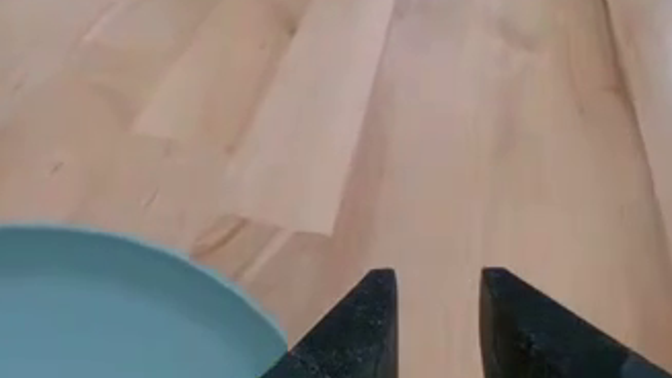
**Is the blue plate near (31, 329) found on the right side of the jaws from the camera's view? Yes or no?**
no

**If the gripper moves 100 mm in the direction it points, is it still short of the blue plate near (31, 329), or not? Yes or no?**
no

